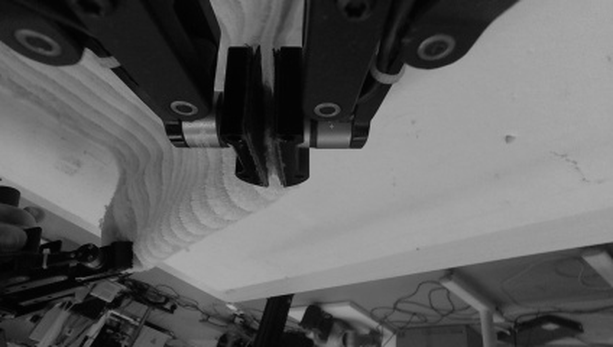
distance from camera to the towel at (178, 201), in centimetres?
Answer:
About 20.5 centimeters.
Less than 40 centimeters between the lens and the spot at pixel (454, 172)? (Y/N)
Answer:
Y.
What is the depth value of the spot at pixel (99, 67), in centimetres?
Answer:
About 22.8 centimeters.
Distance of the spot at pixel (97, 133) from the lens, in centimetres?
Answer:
About 28.6 centimeters.
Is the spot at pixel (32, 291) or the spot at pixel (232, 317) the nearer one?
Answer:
The spot at pixel (32, 291).
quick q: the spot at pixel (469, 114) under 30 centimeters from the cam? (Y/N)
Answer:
Y.
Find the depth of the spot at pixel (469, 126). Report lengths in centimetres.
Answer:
About 19.6 centimeters.
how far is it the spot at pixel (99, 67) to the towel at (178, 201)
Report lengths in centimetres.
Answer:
About 12.0 centimeters.
